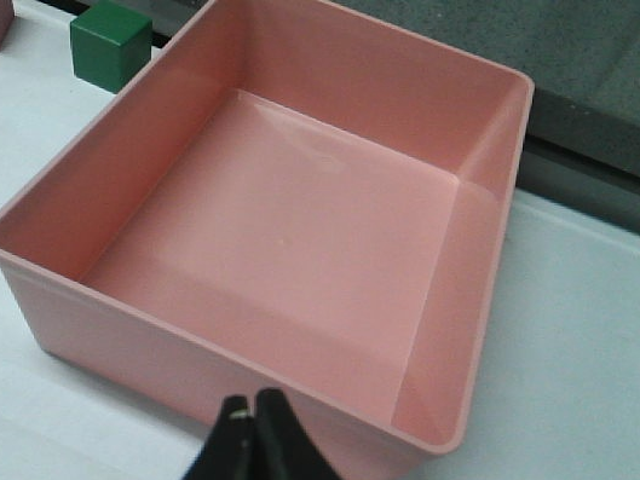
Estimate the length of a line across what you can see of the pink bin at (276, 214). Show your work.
True span ≈ 23.7 cm
Opposite edges: (89, 126), (489, 304)
Span in the image = sqrt((489 - 89)^2 + (304 - 126)^2) = 438 px
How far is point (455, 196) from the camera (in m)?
0.50
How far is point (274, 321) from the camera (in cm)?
39.6
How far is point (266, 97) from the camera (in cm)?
53.2
